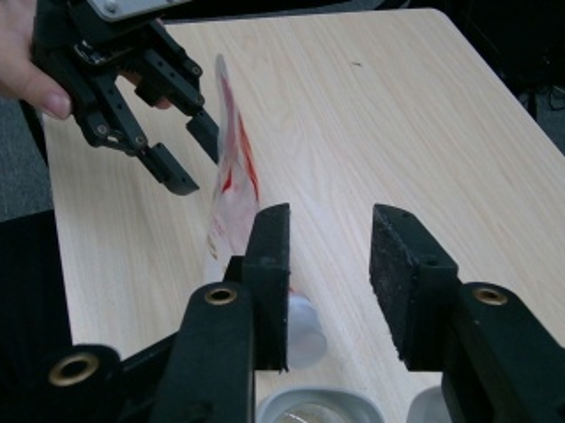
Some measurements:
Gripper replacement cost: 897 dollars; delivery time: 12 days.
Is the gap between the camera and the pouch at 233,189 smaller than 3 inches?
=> nope
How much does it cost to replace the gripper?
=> 897 dollars
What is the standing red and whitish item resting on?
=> The light wooden table
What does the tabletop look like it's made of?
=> It looks like pale wood or a wood-effect laminate.
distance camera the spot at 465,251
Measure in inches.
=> 15.5
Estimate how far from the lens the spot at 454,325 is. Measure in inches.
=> 2.8
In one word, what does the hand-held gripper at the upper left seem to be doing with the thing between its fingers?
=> Grasping
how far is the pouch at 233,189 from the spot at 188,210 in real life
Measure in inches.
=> 7.8
